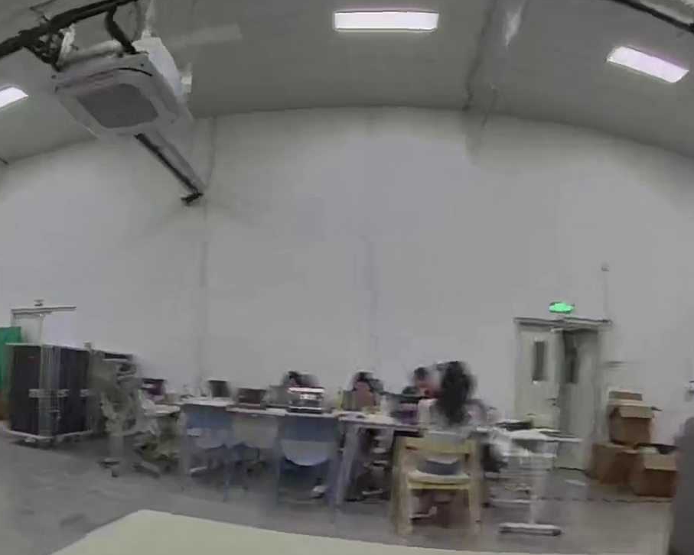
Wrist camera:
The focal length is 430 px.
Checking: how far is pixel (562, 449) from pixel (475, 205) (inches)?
151.0 inches
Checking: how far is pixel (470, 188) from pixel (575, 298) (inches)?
88.3 inches
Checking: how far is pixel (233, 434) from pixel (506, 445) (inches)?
121.8 inches
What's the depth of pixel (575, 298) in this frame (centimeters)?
It's roughly 620.9 centimeters from the lens.
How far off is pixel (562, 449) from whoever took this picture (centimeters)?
Its depth is about 588.2 centimeters.
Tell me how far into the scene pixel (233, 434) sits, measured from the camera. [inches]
Depth: 129.5 inches.
